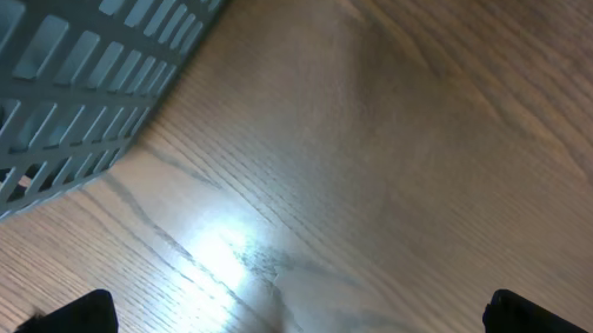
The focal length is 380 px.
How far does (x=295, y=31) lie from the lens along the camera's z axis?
31.9cm

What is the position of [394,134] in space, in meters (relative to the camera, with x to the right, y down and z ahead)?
(0.082, -0.026, 0.319)

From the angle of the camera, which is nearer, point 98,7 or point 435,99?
point 98,7

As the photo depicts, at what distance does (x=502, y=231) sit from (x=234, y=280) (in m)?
0.23

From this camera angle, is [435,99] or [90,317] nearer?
[90,317]

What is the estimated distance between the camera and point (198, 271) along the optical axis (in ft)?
1.11

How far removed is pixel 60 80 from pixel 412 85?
249 mm

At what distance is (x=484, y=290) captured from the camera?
0.32 meters

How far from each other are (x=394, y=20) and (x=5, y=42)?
0.27 meters

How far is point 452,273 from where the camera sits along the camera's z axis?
0.32 meters

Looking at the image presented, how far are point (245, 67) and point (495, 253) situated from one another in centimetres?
26.4

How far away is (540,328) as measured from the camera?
73 millimetres

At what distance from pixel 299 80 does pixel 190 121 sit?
10.0 centimetres

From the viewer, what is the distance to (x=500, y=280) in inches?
12.67

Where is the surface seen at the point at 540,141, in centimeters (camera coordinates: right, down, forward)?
(20.0, -2.0, 31.2)

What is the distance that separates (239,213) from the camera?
333mm

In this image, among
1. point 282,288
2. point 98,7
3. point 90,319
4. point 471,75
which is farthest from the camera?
point 282,288

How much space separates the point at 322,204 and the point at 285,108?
0.09 meters

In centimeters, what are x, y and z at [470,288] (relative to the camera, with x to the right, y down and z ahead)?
(14.9, 10.6, 32.4)

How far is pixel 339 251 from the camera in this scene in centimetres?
33.0

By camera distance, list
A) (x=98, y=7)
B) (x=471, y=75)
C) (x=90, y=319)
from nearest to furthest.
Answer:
(x=90, y=319) < (x=98, y=7) < (x=471, y=75)

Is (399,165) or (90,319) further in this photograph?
(399,165)

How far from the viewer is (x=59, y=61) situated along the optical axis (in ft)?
0.53
